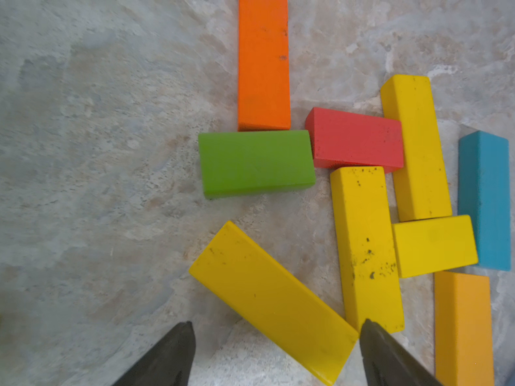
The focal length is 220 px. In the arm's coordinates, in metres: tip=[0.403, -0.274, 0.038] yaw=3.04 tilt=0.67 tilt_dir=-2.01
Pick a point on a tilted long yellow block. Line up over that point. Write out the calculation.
Tilted long yellow block: pixel (272, 302)
Going straight down, the gripper lands at: (274, 322)
Gap right in the picture ~ -0.001 m
Gap up in the picture ~ 0.009 m
Picture right, in the arm's axes = (cos(yaw), sin(yaw)) = (cos(3.04), sin(3.04)) = (-0.995, 0.101)
Picture up, in the arm's axes = (-sin(yaw), cos(yaw)) = (-0.101, -0.995)
Move = gap right * picture right + gap up * picture up = -0.001 * (-0.995, 0.101) + 0.009 * (-0.101, -0.995) = (0.000, -0.009) m
Goal = tip + move = (0.403, -0.274) + (0.000, -0.009) = (0.403, -0.283) m
Distance to move = sqrt(0.000**2 + (-0.009)**2) = 0.009 m
Lined up before the move (within 0.02 m)? 0.009 < 0.02, so yes
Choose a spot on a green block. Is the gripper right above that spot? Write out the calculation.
Green block: pixel (257, 162)
Going straight down, the gripper lands at: (274, 322)
Gap right in the picture ~ -0.009 m
Gap up in the picture ~ 0.073 m
Picture right, in the arm's axes = (cos(yaw), sin(yaw)) = (cos(3.04), sin(3.04)) = (-0.995, 0.101)
Picture up, in the arm's axes = (-sin(yaw), cos(yaw)) = (-0.101, -0.995)
Move = gap right * picture right + gap up * picture up = -0.009 * (-0.995, 0.101) + 0.073 * (-0.101, -0.995) = (0.002, -0.074) m
Goal = tip + move = (0.403, -0.274) + (0.002, -0.074) = (0.405, -0.348) m
Distance to move = sqrt(0.002**2 + (-0.074)**2) = 0.074 m
Lined up (within 0.02 m)? 0.074 >= 0.02, so no
